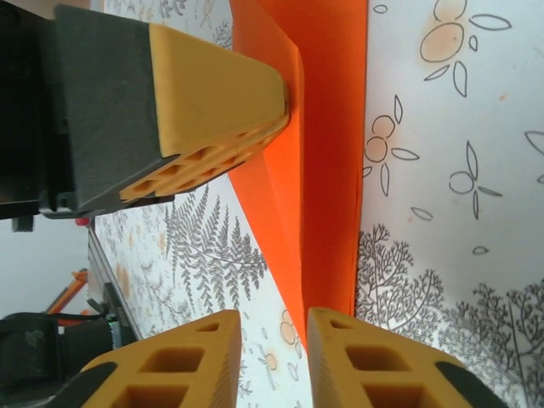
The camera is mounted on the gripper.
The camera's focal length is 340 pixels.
Measured from the camera, the closer of pixel column 421, row 357 and pixel column 485, row 140 is pixel column 421, row 357.
From the lens, pixel column 484, row 90 is about 8.9 centimetres away.
In this photo, of pixel column 371, row 189 and pixel column 510, row 122, the more distant one is pixel column 371, row 189.
